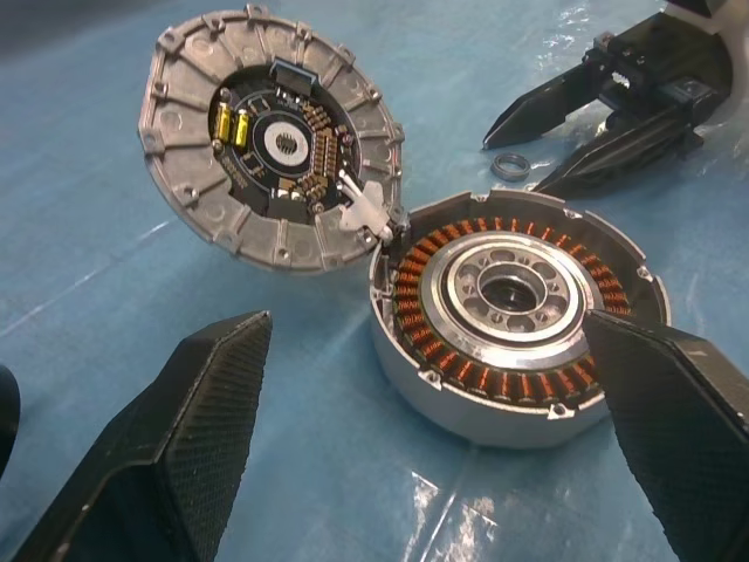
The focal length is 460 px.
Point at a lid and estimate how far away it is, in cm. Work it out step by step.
Position in the image: (272, 141)
Endpoints: (142, 111), (400, 166)
Apparent span = √((400 − 142)² + (166 − 111)²) = 264 px
Actual span ≈ 8.9 cm
Distance = focal length × actual span / apparent span = 460 × 8.9 / 264 = 15.5 cm
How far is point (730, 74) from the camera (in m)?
0.215
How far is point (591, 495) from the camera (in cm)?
14.0
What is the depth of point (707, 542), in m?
0.066
